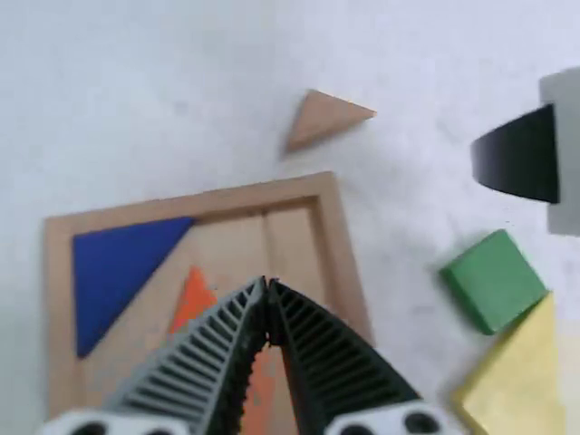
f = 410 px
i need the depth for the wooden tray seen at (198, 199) about 19.0 cm
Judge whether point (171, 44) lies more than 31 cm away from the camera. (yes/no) no
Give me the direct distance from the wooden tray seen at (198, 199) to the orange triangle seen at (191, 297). about 4.5 cm
